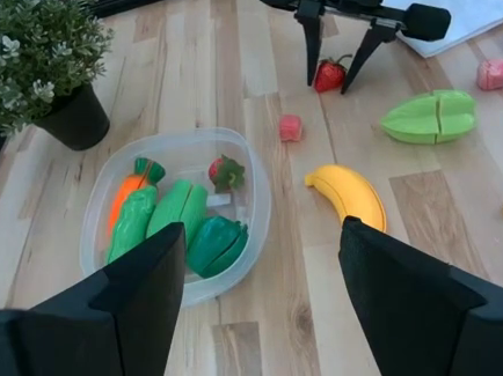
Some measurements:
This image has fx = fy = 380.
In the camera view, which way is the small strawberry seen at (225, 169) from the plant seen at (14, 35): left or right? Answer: right
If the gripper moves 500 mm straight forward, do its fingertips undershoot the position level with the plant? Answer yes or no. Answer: no
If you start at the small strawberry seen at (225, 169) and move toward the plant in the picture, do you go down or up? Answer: up
